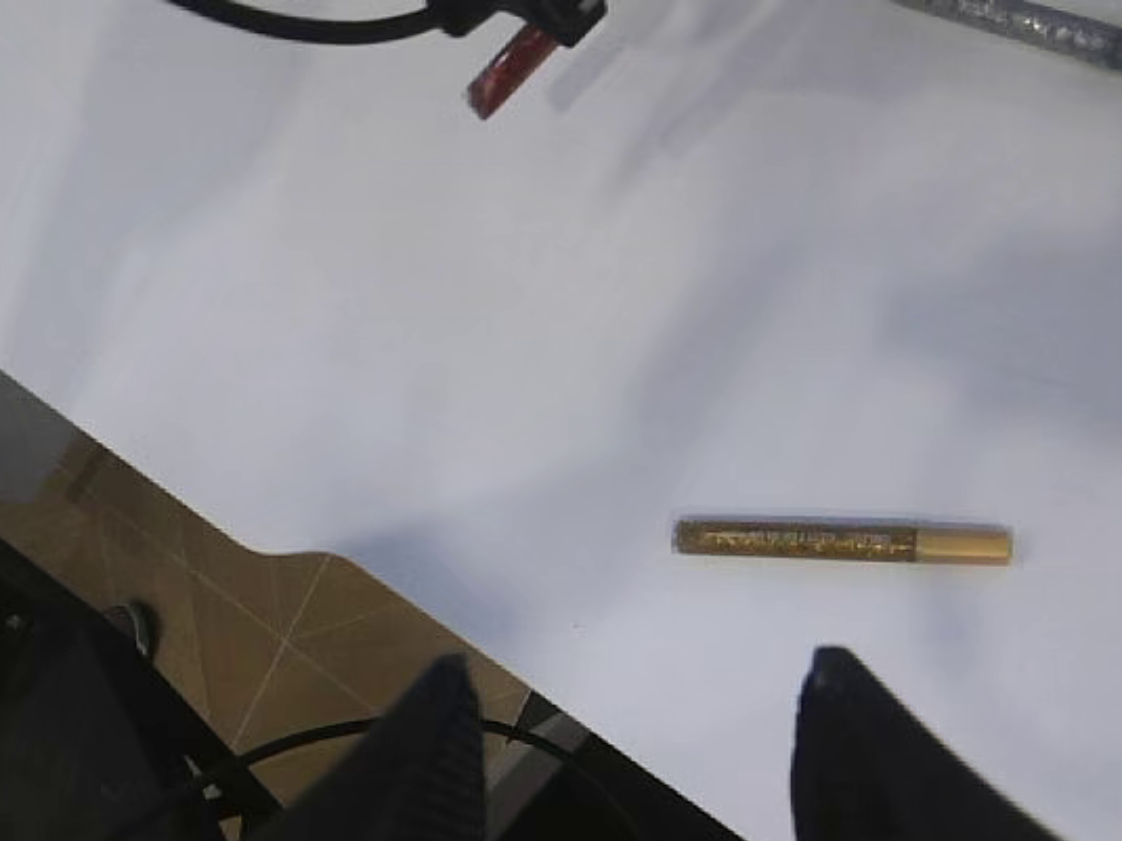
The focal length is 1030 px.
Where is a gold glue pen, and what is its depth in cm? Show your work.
Position in the image: (701, 535)
Endpoints: (674, 534), (1011, 547)
Span in the image = √((1011 - 674)² + (547 - 534)²) = 337 px
True span ≈ 13.0 cm
Distance from the camera = focal length · true span / span in the image = 1030 · 13.0 / 337 = 39.7 cm
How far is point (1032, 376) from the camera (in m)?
0.386
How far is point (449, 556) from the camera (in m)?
0.475
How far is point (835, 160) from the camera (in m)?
0.423
